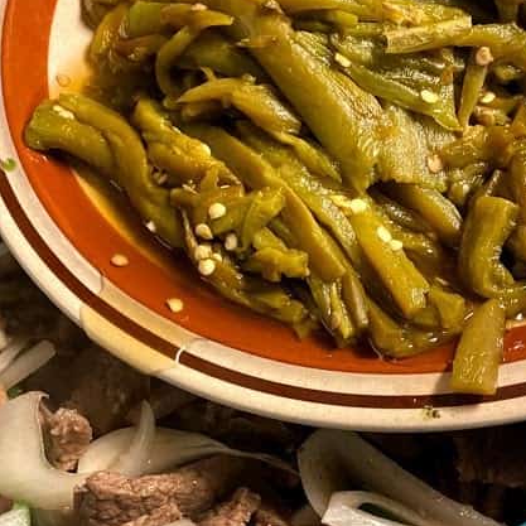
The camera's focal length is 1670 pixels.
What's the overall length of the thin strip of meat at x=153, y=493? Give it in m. Measured along its longest side, the thin strip of meat at x=153, y=493 is about 0.050 m.
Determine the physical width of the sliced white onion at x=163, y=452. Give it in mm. The real-world width of the sliced white onion at x=163, y=452 is close to 14 mm.
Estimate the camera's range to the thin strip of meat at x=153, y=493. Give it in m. Along the camera's viewing axis, the thin strip of meat at x=153, y=493 is 0.489 m out.
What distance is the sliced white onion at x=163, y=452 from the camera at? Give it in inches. The sliced white onion at x=163, y=452 is at a depth of 20.2 in.
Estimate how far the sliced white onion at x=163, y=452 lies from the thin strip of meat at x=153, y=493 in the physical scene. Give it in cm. A string stretched from the thin strip of meat at x=153, y=493 to the sliced white onion at x=163, y=452 would measure 2.8 cm.
